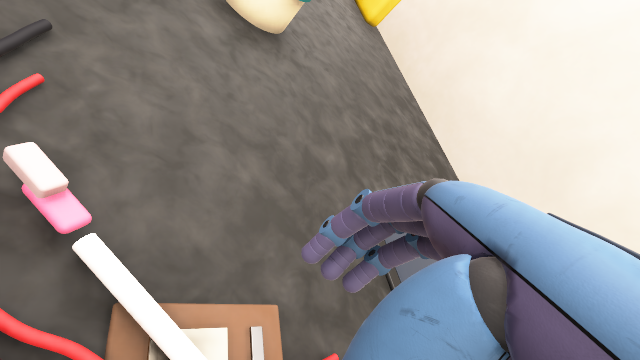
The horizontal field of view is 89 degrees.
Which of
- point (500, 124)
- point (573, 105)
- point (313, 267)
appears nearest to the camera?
point (313, 267)

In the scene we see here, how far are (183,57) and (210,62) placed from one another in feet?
0.13

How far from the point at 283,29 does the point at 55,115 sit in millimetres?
454

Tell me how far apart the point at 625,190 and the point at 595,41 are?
0.59 meters

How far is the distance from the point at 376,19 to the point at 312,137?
0.76m

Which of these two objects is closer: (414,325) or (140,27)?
(414,325)

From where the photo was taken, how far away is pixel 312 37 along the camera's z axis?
0.73 metres

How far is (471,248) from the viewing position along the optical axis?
9.0 centimetres

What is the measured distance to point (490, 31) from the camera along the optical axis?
5.199ft

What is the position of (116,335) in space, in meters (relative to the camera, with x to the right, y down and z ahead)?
(-0.138, 0.105, 0.221)

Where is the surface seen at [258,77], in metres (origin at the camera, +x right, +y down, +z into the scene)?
(-0.095, -0.159, 0.505)

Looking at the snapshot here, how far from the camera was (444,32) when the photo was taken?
1.76 m

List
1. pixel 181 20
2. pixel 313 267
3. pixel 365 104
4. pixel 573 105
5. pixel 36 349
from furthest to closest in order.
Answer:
pixel 573 105
pixel 365 104
pixel 181 20
pixel 313 267
pixel 36 349

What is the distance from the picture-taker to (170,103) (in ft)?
1.19

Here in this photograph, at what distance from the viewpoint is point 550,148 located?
4.427 feet

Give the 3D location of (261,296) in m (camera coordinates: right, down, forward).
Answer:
(-0.056, 0.112, 0.315)

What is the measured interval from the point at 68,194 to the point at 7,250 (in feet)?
0.15

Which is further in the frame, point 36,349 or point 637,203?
point 637,203

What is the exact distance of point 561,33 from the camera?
4.496ft

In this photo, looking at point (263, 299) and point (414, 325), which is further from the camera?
point (263, 299)

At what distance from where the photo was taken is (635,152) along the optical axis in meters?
1.16

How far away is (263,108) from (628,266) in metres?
0.45

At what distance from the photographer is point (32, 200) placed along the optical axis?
21.7 centimetres
